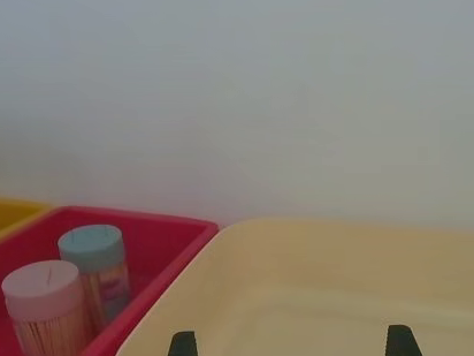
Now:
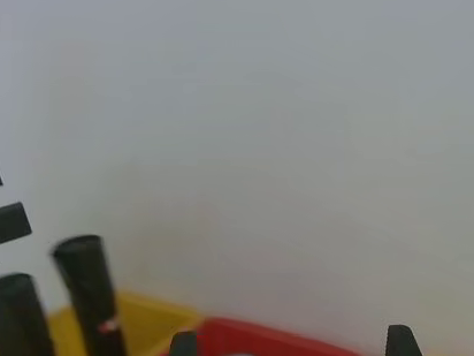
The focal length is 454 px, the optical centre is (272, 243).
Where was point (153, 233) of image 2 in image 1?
out of view
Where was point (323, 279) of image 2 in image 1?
[175, 152]
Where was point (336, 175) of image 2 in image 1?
[180, 40]
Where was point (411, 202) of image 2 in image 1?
[251, 63]
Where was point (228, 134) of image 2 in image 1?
out of view
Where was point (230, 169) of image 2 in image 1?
[71, 40]
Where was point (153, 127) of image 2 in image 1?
out of view
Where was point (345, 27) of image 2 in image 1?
out of view
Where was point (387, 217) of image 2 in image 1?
[230, 80]
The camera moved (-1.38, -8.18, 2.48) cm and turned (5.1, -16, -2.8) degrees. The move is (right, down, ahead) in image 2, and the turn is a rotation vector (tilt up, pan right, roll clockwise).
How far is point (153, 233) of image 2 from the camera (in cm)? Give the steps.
In image 1: out of view, so can't triangulate
Depth ≈ 51.9 cm
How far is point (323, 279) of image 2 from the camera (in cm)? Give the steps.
In image 1: (175, 152)
Lens distortion: small
With the camera's turn undone = (175, 152) rotated by (-5.1, 16, 2.8) degrees = (307, 194)
Disparity in y = 194 - 279 = -85 px
Pixels from centre = 194 - 243 = -49 px
Depth = (focal length · move down - pixels from centre · move ahead) / disparity = (454 · (-8.18) - (-49) · 2.48) / (-85) = (-3713.72 - (-121.52)) / (-85) = -3592.2 / (-85) = 42.3 cm
